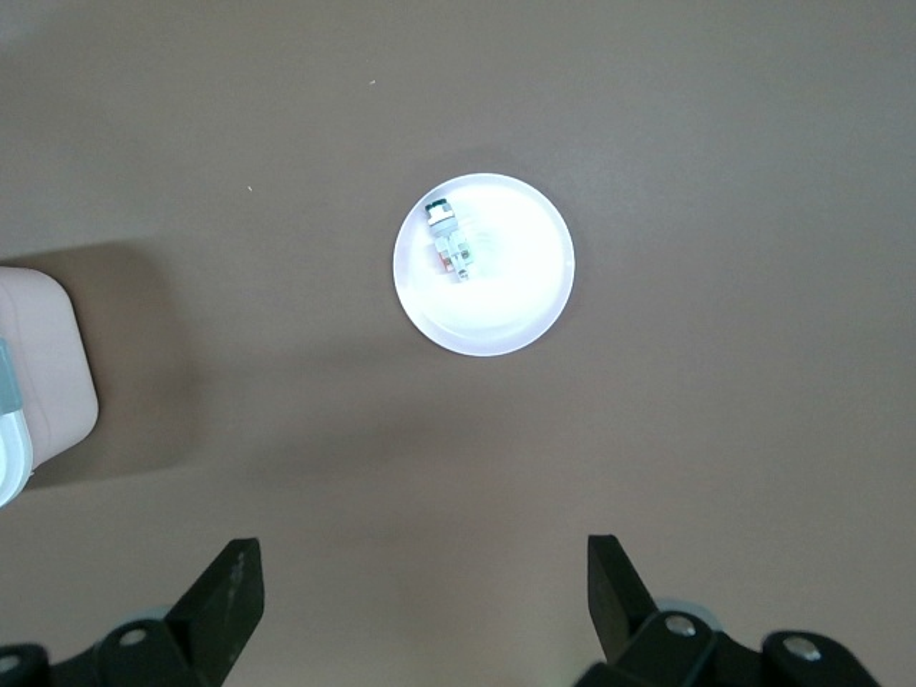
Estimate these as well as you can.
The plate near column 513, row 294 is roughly 18.4 centimeters across.
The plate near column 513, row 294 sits 58.1 centimeters from the camera.
